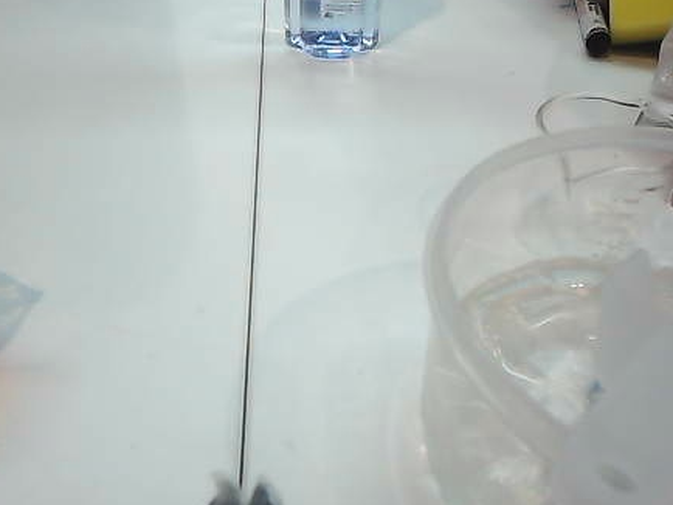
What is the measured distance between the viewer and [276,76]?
1.392ft

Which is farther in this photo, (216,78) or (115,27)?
(115,27)

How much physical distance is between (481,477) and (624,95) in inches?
11.43

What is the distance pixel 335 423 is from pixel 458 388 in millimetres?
43

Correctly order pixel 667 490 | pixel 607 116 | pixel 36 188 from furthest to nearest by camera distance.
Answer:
pixel 607 116, pixel 36 188, pixel 667 490

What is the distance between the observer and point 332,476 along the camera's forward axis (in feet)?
0.732

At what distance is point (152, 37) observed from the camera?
1.500 feet

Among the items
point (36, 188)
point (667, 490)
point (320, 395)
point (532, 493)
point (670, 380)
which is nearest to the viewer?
point (667, 490)

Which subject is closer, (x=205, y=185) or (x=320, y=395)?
(x=320, y=395)

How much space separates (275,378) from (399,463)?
5.2cm

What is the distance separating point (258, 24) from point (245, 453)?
33.8 centimetres

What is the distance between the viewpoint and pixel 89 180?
0.336m

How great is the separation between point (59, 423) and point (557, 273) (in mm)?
184

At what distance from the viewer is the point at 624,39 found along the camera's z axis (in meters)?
0.451

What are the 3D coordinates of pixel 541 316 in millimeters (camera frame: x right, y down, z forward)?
(74, 23, 260)

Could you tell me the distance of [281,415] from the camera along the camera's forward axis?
239mm

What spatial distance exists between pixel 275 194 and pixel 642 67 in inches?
10.46

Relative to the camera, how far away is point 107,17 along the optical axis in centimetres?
47.8

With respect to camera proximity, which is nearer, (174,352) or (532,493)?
(532,493)

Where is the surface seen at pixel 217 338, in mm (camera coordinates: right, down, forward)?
(-44, 32, 264)

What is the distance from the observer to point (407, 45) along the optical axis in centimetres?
46.4

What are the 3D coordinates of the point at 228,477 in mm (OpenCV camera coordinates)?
(-33, 70, 221)

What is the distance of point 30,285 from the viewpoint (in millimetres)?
280
